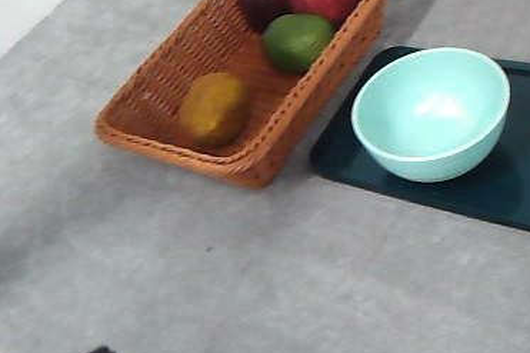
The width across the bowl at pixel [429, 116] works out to 122 millimetres.
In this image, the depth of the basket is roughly 659 millimetres.
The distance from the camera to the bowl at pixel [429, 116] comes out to 543 millimetres.
